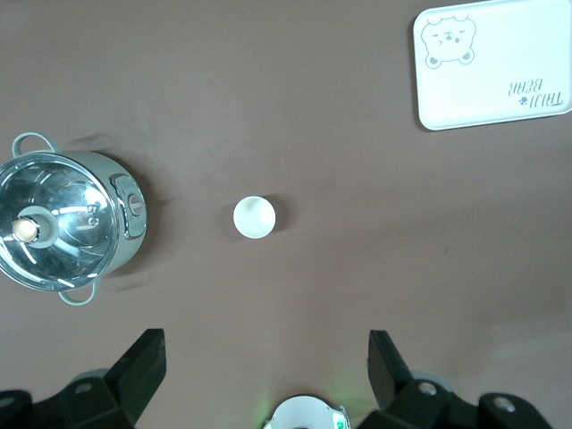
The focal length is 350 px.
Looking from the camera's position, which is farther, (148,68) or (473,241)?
(473,241)

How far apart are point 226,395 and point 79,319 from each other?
0.368 meters

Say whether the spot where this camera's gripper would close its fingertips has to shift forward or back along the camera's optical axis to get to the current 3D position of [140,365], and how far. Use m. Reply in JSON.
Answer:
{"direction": "back", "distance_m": 0.038}

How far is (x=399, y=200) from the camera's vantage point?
70.7 cm

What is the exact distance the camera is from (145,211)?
666mm

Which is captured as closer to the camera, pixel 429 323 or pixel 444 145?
pixel 444 145

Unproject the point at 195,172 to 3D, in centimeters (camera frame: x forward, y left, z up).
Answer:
(70.4, 19.0, 9.4)

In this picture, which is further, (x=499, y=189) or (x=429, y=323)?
(x=429, y=323)

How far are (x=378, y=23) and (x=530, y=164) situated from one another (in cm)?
41.2

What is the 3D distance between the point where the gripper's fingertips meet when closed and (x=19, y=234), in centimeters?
54.5

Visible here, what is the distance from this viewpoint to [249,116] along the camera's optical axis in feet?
2.246

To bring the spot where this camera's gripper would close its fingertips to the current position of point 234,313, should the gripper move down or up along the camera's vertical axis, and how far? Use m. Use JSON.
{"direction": "down", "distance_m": 0.144}

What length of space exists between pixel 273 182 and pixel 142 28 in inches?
15.28

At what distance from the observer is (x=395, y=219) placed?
0.713m

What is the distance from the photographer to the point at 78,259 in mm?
654

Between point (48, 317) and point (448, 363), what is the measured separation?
35.11 inches

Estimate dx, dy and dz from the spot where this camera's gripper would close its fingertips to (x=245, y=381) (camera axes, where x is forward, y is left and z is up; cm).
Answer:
(61.4, 8.8, -30.5)

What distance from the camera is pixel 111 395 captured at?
0.104m

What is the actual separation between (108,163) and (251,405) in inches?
23.83

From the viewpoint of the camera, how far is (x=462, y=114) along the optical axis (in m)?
0.674

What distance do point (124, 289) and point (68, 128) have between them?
35.1 cm

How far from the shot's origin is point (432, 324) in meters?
0.750

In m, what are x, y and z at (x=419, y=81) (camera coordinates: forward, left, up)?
(0.665, -0.253, 0.264)

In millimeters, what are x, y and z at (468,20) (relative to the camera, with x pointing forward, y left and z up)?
(647, -339, 374)

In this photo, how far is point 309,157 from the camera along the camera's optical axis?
0.696m
